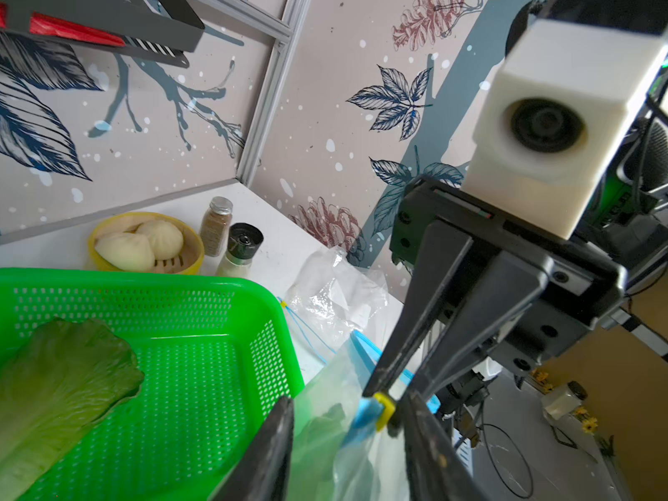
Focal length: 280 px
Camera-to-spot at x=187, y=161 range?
75.8 centimetres
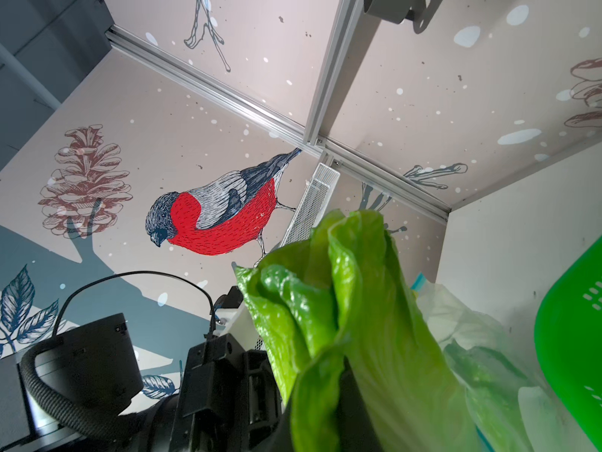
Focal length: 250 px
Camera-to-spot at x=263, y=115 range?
65.9 centimetres
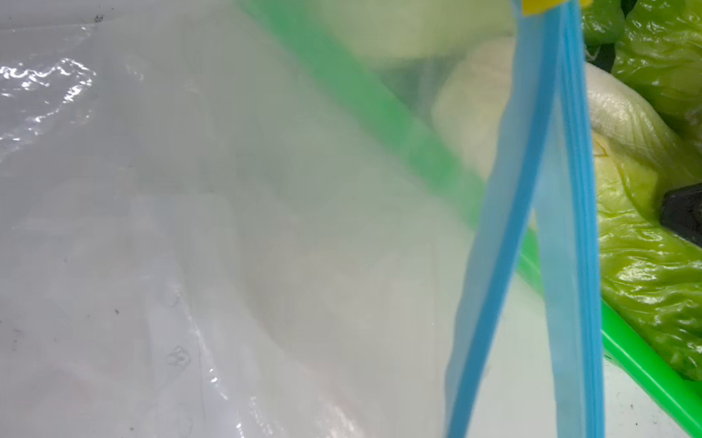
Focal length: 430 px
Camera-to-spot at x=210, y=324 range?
23.4 centimetres
